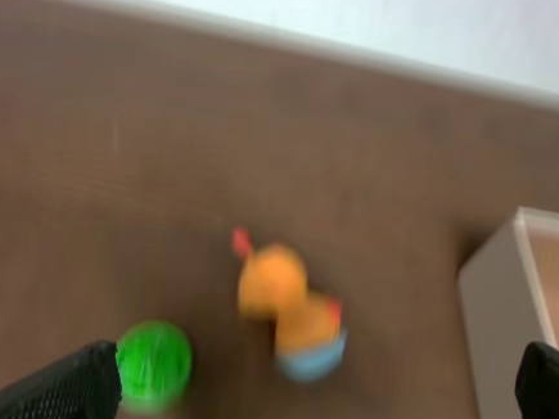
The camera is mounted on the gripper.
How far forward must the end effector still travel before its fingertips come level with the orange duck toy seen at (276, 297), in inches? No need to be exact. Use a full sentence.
Ignoring sideways offset, the orange duck toy seen at (276, 297) is ahead of the fingertips along the gripper's axis by 7 inches.
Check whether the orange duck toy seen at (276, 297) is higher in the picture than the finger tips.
Yes.
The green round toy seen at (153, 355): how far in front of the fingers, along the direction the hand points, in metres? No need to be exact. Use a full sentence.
Along the gripper's pointing direction, the green round toy seen at (153, 355) lies ahead of the fingertips by 0.14 metres.
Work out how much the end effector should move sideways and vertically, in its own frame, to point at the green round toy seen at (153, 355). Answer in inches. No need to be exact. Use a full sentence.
The in-plane displacement from the gripper axis to the green round toy seen at (153, 355) amounts to 4 inches to the left and 5 inches down.
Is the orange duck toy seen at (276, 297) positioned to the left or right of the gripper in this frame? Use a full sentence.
The side of the gripper that the orange duck toy seen at (276, 297) is on is the left.
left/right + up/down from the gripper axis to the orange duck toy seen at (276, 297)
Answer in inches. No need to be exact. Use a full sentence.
The sideways and vertical offset from the gripper's axis to the orange duck toy seen at (276, 297) is 1 inch to the left and 5 inches down.
